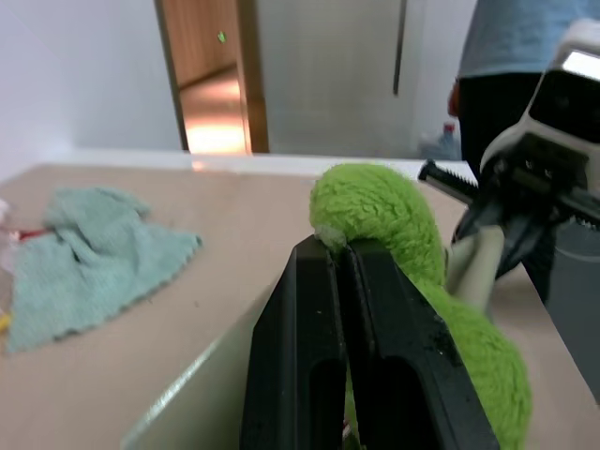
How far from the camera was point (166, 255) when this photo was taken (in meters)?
0.400

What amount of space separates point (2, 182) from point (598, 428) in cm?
82.6

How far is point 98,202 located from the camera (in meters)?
0.398

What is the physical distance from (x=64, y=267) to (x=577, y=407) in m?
0.447

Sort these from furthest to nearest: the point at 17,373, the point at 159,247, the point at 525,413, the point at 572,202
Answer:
the point at 159,247, the point at 17,373, the point at 572,202, the point at 525,413

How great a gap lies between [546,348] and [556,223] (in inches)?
6.80

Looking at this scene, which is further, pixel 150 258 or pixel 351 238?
pixel 150 258

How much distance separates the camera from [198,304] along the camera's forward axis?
357mm

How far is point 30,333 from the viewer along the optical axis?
312 millimetres

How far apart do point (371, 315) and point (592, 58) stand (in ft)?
0.578

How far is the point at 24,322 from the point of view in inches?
12.42

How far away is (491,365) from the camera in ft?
0.275

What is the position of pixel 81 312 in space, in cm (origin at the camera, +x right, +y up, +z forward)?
(-19.7, -7.8, 33.0)

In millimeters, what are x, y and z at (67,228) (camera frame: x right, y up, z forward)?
(-244, -2, 386)

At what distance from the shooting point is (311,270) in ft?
0.239

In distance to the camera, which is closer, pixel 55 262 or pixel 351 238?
pixel 351 238

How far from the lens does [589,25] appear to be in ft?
0.540

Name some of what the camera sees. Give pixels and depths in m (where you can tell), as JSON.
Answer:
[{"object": "keychain", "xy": [375, 220], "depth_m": 0.087}, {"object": "person", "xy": [525, 37]}]
